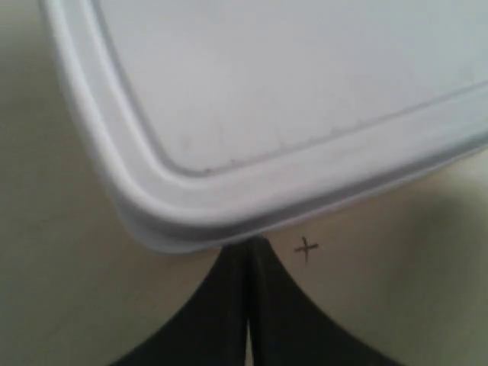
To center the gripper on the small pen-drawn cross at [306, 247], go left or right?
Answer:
Right.
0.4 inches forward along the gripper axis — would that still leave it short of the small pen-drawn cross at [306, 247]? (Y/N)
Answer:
Y.
